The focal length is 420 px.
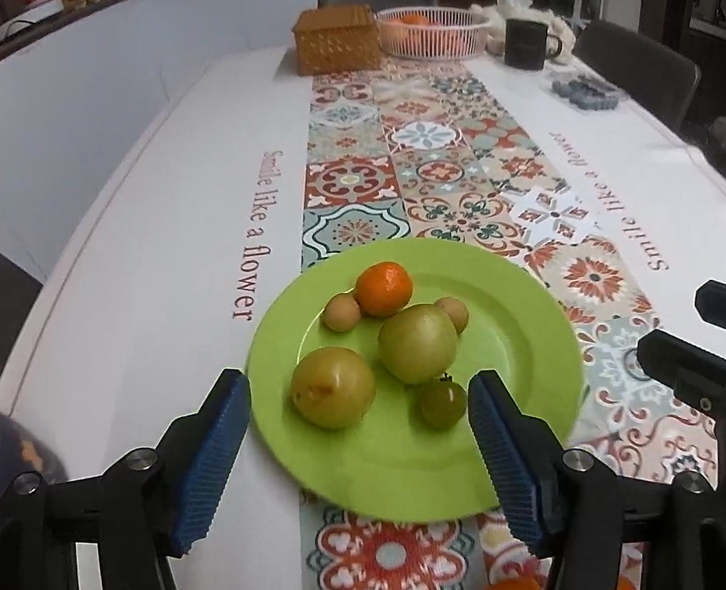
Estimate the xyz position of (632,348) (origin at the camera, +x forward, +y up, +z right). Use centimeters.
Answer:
(27.6, -4.4, 20.6)

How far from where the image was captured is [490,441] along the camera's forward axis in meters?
0.104

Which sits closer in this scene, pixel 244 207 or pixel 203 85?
pixel 244 207

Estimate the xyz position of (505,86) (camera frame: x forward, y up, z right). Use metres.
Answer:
(0.640, 0.357, 0.250)

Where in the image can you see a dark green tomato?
[443,404]

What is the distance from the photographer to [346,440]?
243 millimetres

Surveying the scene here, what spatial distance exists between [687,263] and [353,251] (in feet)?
1.089

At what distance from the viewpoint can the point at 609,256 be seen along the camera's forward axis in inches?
13.54

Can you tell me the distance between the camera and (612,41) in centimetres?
66.3

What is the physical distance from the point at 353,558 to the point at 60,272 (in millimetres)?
412

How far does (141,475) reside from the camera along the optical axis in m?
0.074

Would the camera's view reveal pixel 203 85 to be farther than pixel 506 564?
Yes

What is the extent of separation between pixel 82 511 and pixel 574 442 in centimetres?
26.1

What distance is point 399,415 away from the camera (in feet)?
0.845

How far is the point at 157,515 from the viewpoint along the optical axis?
0.068m

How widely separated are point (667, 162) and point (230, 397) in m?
0.617

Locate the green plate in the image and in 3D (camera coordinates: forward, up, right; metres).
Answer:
(502,346), at (0.286, -0.037, 0.098)

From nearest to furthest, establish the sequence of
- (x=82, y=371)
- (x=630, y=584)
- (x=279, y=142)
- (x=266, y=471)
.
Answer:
(x=630, y=584)
(x=266, y=471)
(x=82, y=371)
(x=279, y=142)

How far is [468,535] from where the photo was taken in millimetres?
206

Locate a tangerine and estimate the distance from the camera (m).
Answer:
(383, 287), 0.288 m
